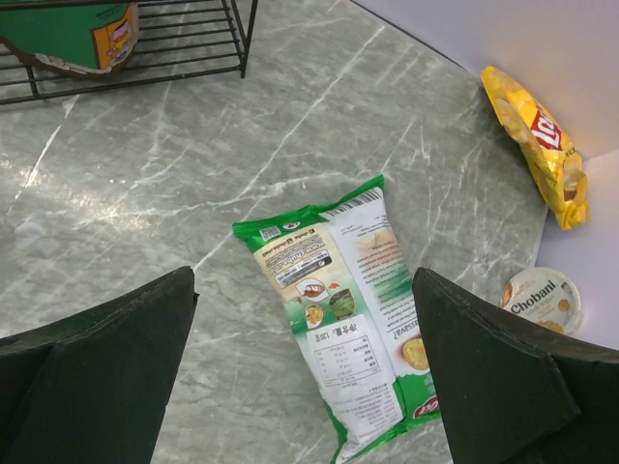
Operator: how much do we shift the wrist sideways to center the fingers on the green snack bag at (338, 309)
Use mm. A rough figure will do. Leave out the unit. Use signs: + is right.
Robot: +26
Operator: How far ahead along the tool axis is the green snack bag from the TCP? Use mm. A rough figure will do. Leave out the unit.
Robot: 93
